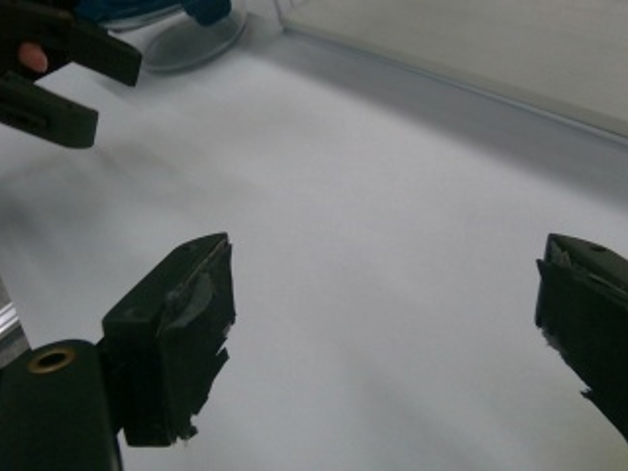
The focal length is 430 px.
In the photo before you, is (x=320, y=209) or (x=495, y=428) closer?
(x=495, y=428)

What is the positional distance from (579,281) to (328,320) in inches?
5.58

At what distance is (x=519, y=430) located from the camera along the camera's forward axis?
0.158 m

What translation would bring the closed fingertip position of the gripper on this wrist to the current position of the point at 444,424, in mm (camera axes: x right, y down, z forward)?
(34, 69, 55)

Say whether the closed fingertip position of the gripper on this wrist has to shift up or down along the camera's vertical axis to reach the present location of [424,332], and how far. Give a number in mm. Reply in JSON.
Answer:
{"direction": "down", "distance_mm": 38}

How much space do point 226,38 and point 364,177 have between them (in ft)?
0.823

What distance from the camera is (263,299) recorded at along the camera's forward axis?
0.227 m

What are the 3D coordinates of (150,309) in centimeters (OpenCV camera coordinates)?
(-2.6, 1.2, 7.0)

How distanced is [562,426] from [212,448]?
0.143m

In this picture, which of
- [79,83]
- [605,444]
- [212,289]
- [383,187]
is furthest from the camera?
[79,83]

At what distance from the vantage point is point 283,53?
1.250 ft

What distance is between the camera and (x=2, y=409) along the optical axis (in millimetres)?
57

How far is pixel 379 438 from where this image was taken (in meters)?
0.171

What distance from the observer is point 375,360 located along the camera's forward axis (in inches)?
7.51

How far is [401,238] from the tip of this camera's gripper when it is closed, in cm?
12.0

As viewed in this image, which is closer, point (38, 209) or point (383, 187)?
point (383, 187)

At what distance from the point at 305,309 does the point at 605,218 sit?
15.7 centimetres

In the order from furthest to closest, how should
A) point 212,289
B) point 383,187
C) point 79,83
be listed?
point 79,83 → point 383,187 → point 212,289

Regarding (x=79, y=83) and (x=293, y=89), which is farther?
(x=79, y=83)

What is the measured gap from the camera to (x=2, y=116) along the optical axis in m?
0.209

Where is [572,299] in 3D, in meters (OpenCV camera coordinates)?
(0.052, 0.013, 0.082)

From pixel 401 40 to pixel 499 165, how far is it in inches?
5.66

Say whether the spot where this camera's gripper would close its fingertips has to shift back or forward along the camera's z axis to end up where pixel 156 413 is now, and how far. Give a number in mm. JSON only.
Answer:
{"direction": "back", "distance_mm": 41}

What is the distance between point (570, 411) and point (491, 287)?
0.199 feet

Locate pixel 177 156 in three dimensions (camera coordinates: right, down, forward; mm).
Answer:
(-100, -59, 325)

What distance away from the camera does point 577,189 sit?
0.708 ft

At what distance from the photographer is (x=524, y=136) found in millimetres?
249
